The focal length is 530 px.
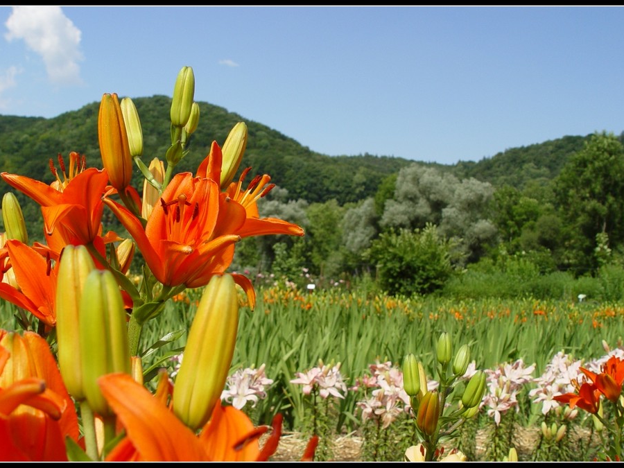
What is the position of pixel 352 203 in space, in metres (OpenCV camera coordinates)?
(2.44, -1.84, 32.13)

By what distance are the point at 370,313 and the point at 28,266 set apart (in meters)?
3.85

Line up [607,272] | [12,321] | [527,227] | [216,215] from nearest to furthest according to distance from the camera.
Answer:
[216,215]
[12,321]
[607,272]
[527,227]

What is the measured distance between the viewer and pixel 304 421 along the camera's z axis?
2.33 m

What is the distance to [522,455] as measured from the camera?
2.45m

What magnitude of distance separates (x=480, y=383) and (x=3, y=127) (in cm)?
3148

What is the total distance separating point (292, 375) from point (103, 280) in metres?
2.36

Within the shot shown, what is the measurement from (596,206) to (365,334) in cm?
1796

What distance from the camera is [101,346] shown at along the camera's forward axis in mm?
324

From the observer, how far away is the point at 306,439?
240cm

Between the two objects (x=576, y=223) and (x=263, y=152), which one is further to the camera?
(x=263, y=152)

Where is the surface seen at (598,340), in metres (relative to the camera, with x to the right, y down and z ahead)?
(1.91, 0.71, 3.55)

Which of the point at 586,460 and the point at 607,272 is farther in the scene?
the point at 607,272

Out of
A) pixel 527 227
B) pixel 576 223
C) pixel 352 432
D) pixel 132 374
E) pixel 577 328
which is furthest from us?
pixel 527 227

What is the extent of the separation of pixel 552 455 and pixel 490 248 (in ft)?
58.5

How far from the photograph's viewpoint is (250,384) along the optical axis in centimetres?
193

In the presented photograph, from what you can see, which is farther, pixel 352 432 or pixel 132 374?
pixel 352 432

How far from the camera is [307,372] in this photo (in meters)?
2.01

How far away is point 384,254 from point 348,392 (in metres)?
6.77

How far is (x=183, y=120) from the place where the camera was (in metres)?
0.79

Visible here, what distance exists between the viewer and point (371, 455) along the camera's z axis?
6.90ft

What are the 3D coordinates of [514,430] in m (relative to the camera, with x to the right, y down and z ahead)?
(0.97, 0.94, 2.55)

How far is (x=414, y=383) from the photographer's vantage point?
937 mm
